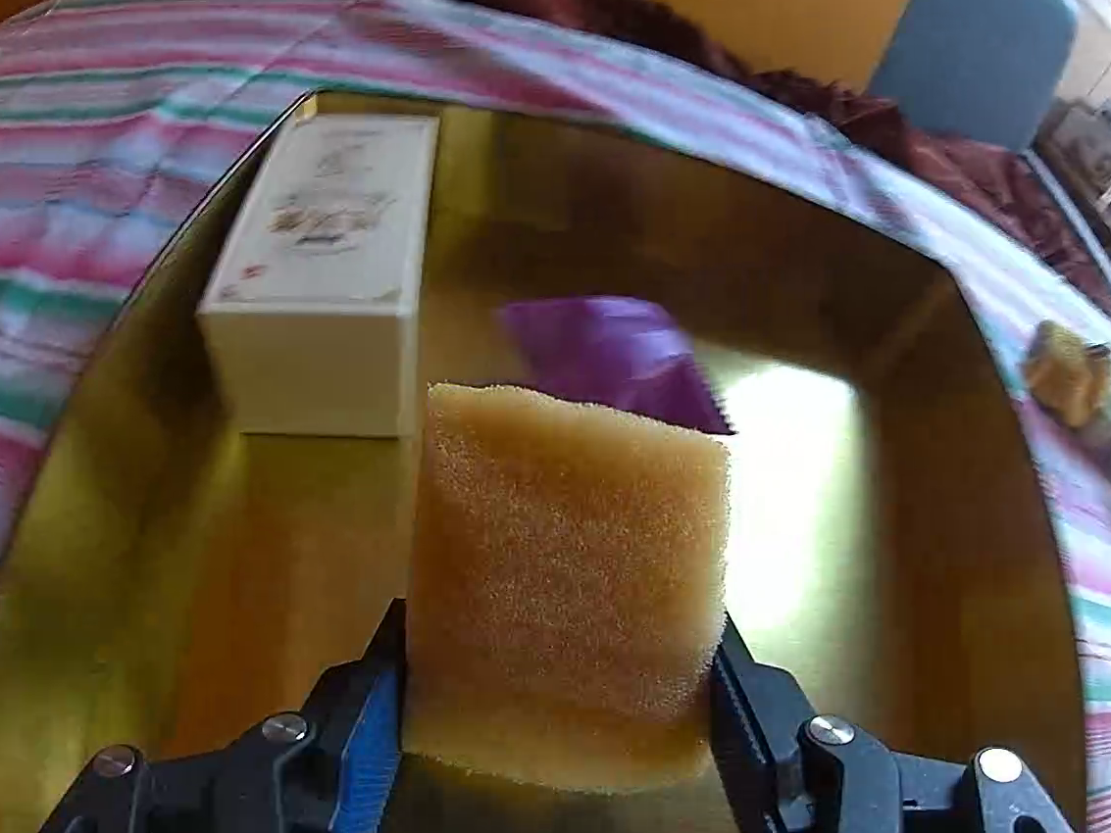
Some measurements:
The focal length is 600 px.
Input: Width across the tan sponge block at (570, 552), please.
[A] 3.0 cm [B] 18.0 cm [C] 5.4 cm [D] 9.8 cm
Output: [C]
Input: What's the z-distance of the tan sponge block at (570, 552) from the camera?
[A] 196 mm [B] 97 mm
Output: [B]
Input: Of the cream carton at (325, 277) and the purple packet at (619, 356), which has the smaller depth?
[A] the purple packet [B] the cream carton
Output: [B]
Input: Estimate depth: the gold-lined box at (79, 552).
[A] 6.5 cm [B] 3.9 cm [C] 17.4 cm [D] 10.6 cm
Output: [D]
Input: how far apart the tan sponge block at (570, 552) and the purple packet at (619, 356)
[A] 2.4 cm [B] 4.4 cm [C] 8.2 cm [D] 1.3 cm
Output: [C]
